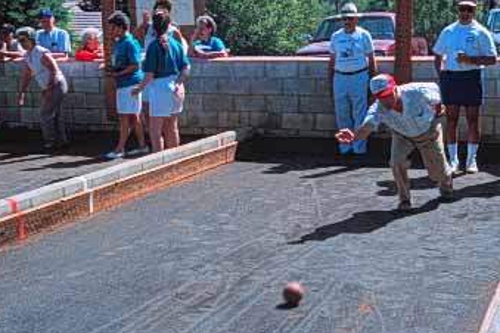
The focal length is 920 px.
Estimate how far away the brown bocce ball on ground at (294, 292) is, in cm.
530.9
